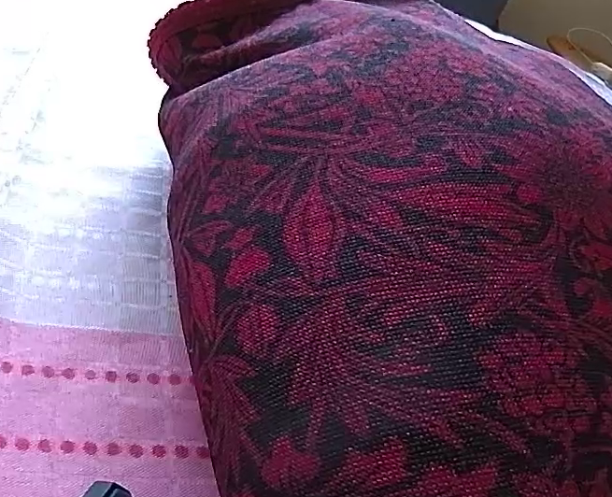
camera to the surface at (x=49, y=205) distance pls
173 mm
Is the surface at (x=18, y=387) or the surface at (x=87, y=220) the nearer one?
the surface at (x=18, y=387)
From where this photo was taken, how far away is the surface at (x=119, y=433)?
127 mm
